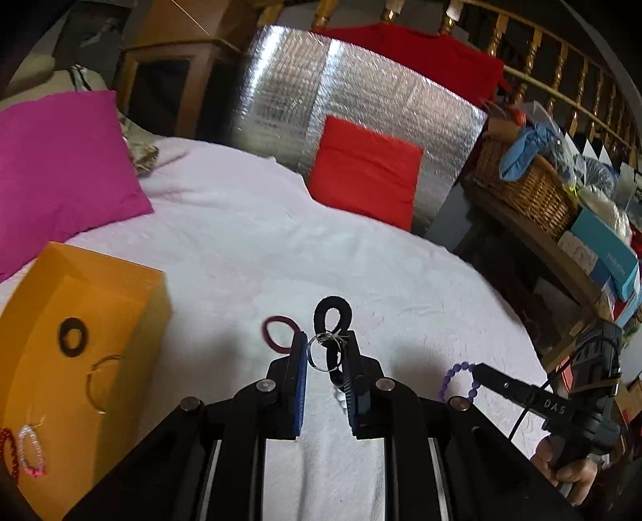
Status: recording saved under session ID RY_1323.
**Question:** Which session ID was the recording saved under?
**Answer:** The recording was saved under session ID RY_1323.

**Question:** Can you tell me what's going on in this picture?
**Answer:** A black two-jawed gripper holds a metal ring and a black loop above a white-covered surface, with a yellow box of bands and bracelets to the left, colourful cushions around, and a hand holding another black gripper on the right.

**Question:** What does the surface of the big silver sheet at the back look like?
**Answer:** It is shiny and crinkled, with a bumpy, foil-like texture.

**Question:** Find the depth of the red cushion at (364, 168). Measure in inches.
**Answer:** roughly 31.2 inches

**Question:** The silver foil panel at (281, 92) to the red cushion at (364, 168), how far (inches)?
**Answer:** roughly 18.1 inches

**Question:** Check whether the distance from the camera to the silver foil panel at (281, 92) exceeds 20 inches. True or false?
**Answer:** true

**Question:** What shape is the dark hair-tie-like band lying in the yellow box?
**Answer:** It is a round ring with an open middle.

